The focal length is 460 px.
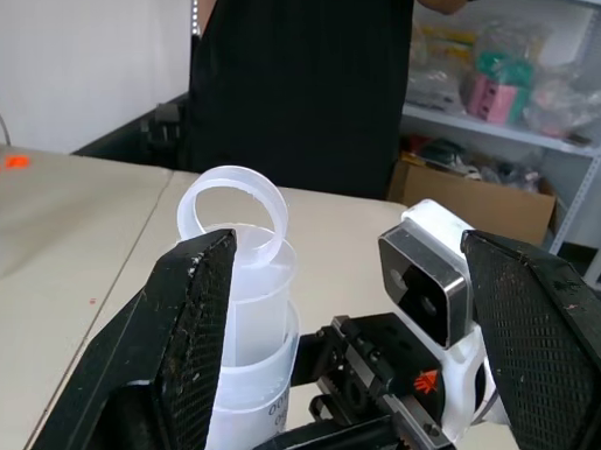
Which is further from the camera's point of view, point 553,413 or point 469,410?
point 469,410

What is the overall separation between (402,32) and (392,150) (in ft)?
0.681

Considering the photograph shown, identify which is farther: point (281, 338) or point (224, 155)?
point (224, 155)

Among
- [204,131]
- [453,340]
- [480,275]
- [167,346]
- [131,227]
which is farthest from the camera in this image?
[204,131]

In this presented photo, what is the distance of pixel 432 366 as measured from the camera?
18.9 centimetres

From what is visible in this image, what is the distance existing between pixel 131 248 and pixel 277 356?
41.2 cm

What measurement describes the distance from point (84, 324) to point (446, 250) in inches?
14.30

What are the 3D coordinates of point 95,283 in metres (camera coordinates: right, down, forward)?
(-0.210, 0.060, 0.473)

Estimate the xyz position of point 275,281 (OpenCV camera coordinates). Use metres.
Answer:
(-0.009, 0.020, 0.161)

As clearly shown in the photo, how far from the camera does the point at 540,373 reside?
2.86 inches

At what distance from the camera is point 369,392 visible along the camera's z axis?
18.5 centimetres

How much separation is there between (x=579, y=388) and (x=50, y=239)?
1.828 ft

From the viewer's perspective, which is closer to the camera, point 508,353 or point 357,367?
point 508,353

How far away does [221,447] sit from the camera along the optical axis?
165 mm

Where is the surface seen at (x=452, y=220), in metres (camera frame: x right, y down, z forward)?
(0.062, -0.002, 0.189)

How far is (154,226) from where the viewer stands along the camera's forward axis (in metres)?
0.587

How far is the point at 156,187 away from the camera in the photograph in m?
0.688

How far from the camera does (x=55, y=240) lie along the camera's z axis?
52.0 cm

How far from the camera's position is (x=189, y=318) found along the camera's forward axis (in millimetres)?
72

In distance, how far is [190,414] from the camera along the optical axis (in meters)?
0.072

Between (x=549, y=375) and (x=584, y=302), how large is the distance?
0.041 feet

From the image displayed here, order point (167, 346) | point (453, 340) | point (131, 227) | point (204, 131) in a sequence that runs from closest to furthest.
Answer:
1. point (167, 346)
2. point (453, 340)
3. point (131, 227)
4. point (204, 131)

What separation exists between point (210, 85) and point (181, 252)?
71.3 centimetres
